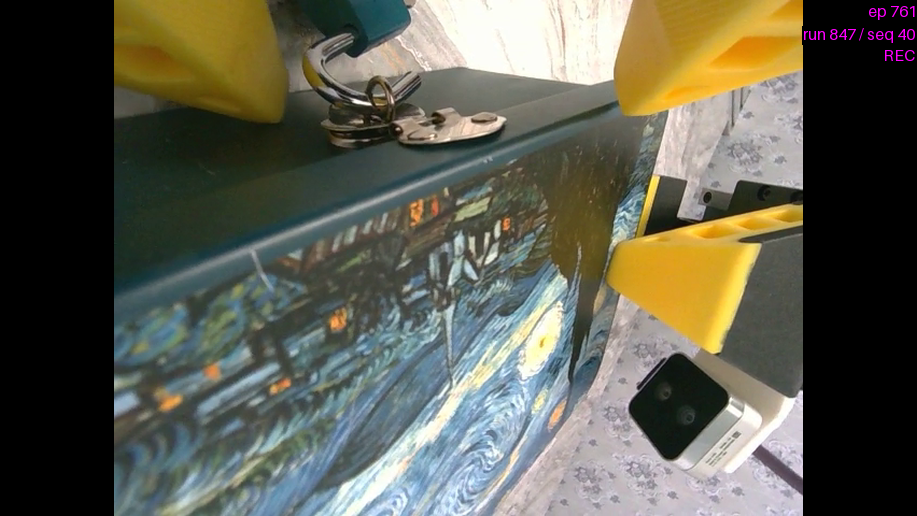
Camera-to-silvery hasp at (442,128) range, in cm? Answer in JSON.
{"result_cm": 6.8}
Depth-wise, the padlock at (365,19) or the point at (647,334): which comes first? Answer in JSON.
{"result": "padlock at (365,19)"}
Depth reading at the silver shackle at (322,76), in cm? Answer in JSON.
{"result_cm": 8.2}
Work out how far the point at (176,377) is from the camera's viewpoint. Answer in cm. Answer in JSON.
{"result_cm": 3.8}
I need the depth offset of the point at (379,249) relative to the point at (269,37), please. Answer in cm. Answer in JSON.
{"result_cm": -3.5}
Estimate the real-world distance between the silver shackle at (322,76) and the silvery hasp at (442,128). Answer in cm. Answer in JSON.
{"result_cm": 3.1}
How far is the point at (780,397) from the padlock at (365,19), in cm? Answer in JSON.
{"result_cm": 21.5}
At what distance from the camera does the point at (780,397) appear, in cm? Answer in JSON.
{"result_cm": 18.0}
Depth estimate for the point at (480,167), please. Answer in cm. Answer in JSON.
{"result_cm": 6.3}
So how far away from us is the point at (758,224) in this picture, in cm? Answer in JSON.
{"result_cm": 12.8}
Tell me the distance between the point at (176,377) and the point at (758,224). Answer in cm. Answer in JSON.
{"result_cm": 15.1}
